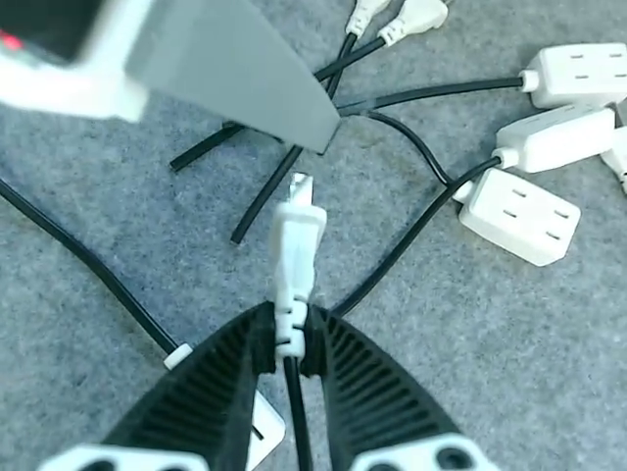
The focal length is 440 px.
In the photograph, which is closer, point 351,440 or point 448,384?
point 351,440

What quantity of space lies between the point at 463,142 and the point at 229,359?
0.200 m

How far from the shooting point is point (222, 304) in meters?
0.218

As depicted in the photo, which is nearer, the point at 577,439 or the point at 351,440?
the point at 351,440

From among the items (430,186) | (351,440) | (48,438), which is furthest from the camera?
(430,186)

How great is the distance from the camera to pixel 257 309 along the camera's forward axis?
0.124m

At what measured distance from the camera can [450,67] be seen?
0.876 feet

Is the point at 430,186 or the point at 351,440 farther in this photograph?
the point at 430,186

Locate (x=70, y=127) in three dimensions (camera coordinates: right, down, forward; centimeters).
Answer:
(-12.7, -5.5, 23.6)

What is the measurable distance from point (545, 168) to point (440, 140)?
5.6cm

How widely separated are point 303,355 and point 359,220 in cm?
12.8

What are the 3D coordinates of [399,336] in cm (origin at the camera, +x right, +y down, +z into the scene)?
(4.4, 5.2, 22.1)

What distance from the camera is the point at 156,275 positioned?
0.718 ft

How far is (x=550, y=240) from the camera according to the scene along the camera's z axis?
220 mm

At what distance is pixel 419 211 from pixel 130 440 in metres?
0.191

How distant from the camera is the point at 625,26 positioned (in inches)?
11.35

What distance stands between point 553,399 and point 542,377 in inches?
0.45

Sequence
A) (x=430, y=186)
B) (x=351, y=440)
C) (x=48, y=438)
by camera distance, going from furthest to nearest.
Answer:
(x=430, y=186), (x=48, y=438), (x=351, y=440)

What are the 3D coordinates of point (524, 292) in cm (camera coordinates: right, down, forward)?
(11.2, 3.2, 23.3)

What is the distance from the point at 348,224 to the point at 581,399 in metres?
0.144

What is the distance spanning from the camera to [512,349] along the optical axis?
0.224 metres

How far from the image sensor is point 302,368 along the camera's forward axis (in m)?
0.120

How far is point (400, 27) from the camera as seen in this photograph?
26.2 cm
